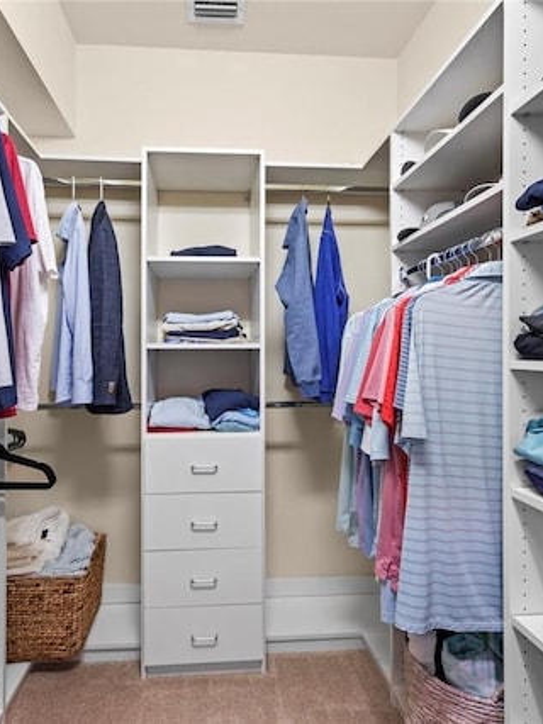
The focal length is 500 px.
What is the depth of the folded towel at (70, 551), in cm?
201.4
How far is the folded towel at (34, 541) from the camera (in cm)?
198.8
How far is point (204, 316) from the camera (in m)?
2.100
